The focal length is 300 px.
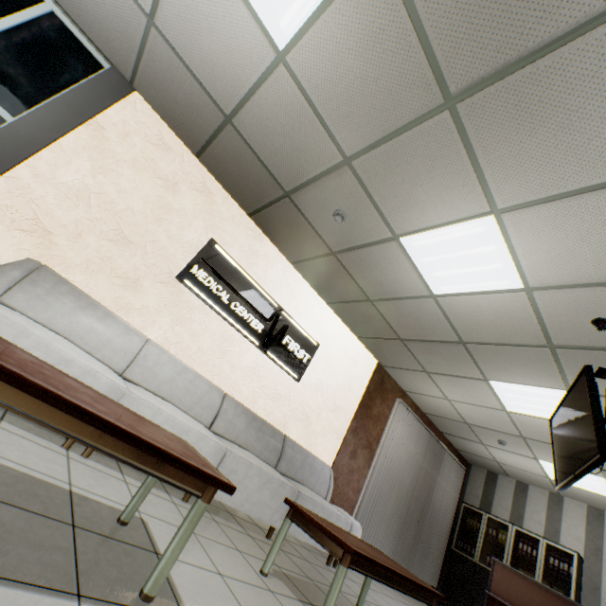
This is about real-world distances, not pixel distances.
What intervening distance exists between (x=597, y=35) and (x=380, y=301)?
10.7 feet

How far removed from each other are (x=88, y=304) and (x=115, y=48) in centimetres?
278

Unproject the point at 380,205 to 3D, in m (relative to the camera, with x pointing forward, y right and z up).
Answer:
(3.18, 0.81, 1.02)

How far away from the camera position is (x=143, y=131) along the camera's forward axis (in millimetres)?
3670

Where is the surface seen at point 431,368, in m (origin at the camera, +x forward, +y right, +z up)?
(5.36, 2.27, -1.16)

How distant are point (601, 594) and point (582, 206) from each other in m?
8.05

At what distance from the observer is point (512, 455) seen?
6.60 metres

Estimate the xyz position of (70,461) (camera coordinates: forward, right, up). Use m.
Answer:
(2.24, -1.72, -1.17)

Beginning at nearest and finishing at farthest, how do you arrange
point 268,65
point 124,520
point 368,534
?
point 124,520 → point 268,65 → point 368,534

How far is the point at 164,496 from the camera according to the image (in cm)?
275

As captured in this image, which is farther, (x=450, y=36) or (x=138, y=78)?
(x=138, y=78)

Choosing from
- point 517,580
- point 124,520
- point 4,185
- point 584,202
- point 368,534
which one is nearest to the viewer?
point 124,520

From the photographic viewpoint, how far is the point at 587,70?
1735 mm

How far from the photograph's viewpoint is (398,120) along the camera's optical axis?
96.1 inches

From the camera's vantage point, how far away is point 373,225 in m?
3.44

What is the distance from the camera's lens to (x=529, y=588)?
4148 millimetres

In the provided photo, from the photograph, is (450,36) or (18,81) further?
(18,81)

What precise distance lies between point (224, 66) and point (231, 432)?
3.99 metres

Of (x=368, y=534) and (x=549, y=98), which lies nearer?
(x=549, y=98)

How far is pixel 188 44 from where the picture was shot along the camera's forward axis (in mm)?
2826

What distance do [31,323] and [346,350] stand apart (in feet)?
14.7

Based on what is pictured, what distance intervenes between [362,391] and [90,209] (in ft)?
16.9

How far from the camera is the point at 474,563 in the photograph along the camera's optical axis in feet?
22.1
